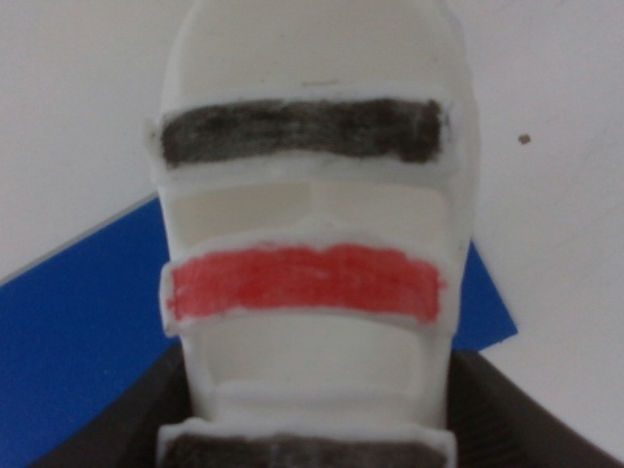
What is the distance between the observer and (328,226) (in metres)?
0.084

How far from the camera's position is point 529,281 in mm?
198

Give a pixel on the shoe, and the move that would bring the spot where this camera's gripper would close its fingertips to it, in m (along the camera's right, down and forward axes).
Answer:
(306, 247), offset (-0.001, -0.031, -0.037)

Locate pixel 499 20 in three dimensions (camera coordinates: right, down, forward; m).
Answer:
(0.057, -0.065, 0.185)

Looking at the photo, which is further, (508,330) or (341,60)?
(508,330)

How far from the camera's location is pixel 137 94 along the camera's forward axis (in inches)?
7.45

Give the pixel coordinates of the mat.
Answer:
(40, 339)

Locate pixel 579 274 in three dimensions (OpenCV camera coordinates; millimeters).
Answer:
(87, 13, 197)

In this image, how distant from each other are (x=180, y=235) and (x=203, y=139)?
0.016 m

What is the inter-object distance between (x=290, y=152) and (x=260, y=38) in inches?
0.77

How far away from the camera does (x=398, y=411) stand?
8.9cm

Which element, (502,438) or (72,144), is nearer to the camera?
(502,438)

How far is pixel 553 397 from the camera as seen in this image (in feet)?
0.670

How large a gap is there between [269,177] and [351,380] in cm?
3.2

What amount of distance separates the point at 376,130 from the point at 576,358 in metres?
0.152

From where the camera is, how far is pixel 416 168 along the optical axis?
0.086m

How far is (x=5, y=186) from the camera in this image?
193 mm

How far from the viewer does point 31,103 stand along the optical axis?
189 millimetres
